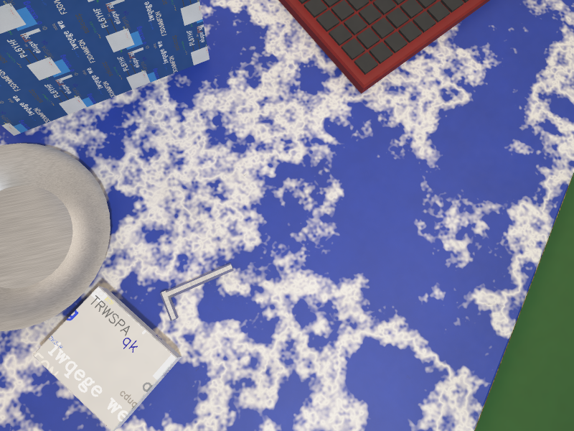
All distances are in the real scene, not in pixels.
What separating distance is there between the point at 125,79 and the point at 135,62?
0.075 ft

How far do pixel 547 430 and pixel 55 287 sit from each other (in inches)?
33.99

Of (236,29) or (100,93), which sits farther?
(236,29)

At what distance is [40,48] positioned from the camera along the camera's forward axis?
364mm

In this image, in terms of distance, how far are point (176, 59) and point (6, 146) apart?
166 mm

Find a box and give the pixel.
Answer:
(107, 357)

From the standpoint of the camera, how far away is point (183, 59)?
0.458 m

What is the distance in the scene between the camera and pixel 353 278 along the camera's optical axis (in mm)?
434

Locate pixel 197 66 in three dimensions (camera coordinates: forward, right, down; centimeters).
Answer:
(47.5, -8.6, -14.3)

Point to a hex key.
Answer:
(189, 286)

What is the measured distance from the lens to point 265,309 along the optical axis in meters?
0.423

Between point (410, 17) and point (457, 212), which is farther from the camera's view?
point (410, 17)

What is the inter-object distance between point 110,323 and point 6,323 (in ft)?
0.277

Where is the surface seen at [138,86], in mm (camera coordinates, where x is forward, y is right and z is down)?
(464, -140, -121)

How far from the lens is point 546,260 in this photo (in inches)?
46.93

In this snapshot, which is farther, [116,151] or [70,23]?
[116,151]

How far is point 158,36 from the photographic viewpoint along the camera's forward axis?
41.2 centimetres

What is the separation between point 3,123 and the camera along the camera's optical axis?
0.423m

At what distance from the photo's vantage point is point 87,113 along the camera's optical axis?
45.7 cm
